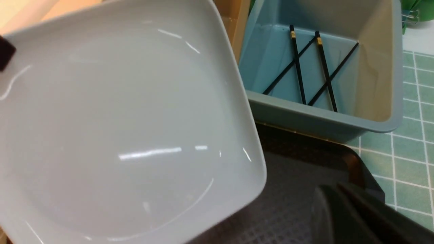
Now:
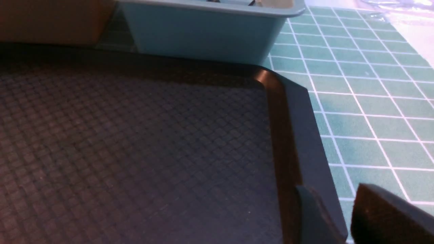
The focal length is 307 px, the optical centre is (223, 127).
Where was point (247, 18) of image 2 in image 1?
[346, 125]
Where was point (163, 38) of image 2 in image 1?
[270, 117]
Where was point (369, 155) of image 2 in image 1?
out of view
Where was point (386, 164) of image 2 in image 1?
out of view
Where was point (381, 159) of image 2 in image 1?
out of view
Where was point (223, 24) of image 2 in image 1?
[323, 122]
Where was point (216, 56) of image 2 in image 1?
[311, 133]
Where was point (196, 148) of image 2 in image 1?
[285, 231]
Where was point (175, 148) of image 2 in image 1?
[270, 228]
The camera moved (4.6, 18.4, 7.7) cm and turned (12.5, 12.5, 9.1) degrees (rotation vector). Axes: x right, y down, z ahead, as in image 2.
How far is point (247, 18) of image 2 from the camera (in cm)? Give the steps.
Same point in image 1: (346, 125)
Lens distortion: small
Without the rotation = (346, 125) rotated by (-12.5, -12.5, -9.1) degrees = (278, 177)
Disparity in y = 177 - 18 = 159 px
Pixels from centre = 177 - 127 = 50 px
Depth = (focal length × move down - pixels from centre × move ahead) / disparity = (307 × 18.4 - 50 × 7.7) / 159 = (5648.8 - 385) / 159 = 5263.8 / 159 = 33.1 cm
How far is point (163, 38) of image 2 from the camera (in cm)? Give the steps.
Same point in image 1: (270, 117)
Lens distortion: small
Without the rotation = (270, 117) rotated by (-12.5, -12.5, -9.1) degrees = (206, 182)
Disparity in y = 182 - 38 = 144 px
Pixels from centre = 182 - 127 = 55 px
Depth = (focal length × move down - pixels from centre × move ahead) / disparity = (307 × 18.4 - 55 × 7.7) / 144 = (5648.8 - 423.5) / 144 = 5225.3 / 144 = 36.3 cm
